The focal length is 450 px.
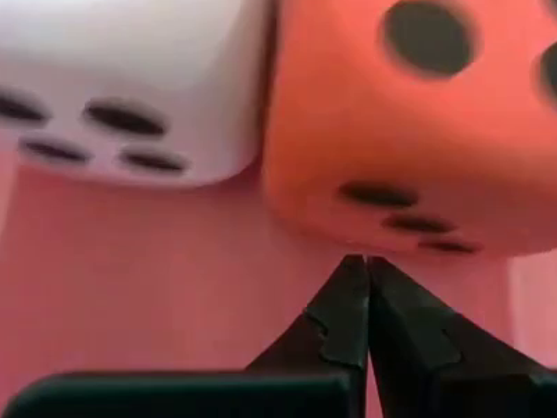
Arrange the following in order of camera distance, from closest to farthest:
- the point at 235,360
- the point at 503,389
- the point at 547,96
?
the point at 503,389
the point at 547,96
the point at 235,360

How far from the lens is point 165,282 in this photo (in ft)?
0.483

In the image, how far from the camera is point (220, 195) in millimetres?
153

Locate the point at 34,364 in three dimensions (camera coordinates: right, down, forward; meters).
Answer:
(-0.071, 0.045, 0.140)

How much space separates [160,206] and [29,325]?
0.051m

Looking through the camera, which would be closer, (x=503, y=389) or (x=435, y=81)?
(x=503, y=389)

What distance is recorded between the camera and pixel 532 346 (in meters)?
0.140

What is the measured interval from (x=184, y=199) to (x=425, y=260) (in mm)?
83

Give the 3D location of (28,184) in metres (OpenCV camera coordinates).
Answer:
(-0.080, -0.008, 0.154)

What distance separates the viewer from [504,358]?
58 millimetres

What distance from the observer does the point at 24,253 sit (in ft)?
0.491

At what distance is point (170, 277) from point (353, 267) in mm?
72

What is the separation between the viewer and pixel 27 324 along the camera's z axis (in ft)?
0.472

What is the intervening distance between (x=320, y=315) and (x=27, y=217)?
0.117 metres

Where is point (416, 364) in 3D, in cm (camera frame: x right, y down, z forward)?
(2.0, 2.3, 6.4)

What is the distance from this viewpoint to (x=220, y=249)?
0.149 meters

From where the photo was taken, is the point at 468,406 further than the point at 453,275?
No

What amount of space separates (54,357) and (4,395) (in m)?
0.015

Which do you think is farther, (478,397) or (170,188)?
(170,188)

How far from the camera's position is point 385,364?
0.083 metres

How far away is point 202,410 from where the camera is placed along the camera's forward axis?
0.115 feet

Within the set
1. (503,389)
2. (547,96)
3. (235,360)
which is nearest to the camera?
(503,389)
